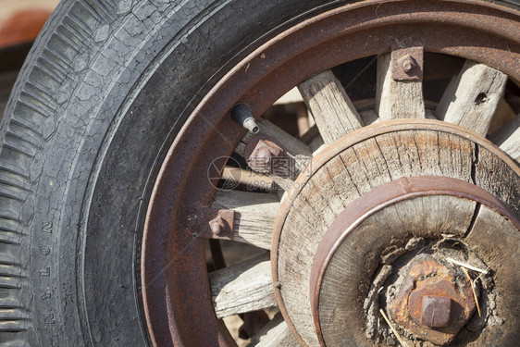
measured depth of the valve stem at (244, 117):
65 cm
distance camera to the metal bolt head at (264, 155):
66 cm
straight-line distance the hub bolt at (436, 311) to the metal bolt head at (264, 155):
20 cm
the valve stem at (244, 117) to the rusty metal bracket at (215, 224) straight line:
10 cm
estimated depth of the rusty metal bracket at (215, 224):
67 cm
depth at the wooden spoke at (473, 97):
68 cm
